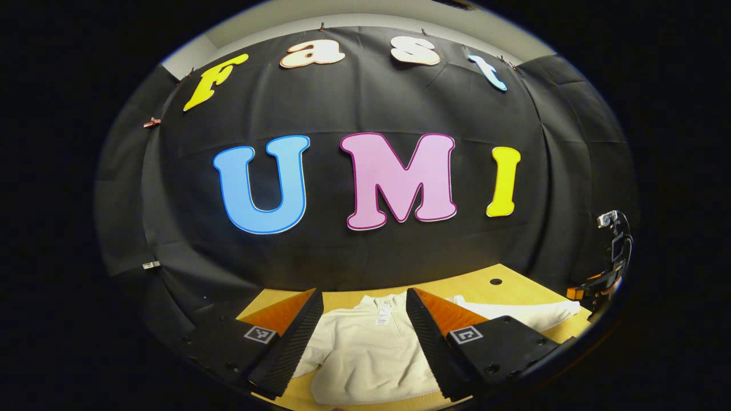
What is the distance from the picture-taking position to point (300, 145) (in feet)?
1.560

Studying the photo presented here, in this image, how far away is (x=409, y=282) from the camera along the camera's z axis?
637 mm

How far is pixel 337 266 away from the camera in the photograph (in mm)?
591

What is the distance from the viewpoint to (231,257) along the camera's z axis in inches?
21.34

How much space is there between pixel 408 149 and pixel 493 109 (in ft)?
1.498

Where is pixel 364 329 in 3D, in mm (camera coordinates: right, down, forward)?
(-1, 369, 398)

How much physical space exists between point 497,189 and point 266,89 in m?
0.920

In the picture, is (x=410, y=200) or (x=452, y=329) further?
(x=410, y=200)

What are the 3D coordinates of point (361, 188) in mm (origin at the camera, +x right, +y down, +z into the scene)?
(-9, -67, 514)

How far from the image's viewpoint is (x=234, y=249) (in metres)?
0.535

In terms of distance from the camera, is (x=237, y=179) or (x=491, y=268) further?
(x=491, y=268)

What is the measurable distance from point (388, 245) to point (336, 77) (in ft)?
2.139

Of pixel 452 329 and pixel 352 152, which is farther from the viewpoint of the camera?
pixel 352 152

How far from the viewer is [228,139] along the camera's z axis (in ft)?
1.462

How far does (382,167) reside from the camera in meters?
0.506

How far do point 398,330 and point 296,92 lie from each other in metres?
0.853

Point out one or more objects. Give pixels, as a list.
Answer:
- wooden table (513, 289)
- cream long-sleeved garment (365, 353)

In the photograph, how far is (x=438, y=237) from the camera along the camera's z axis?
0.576 metres
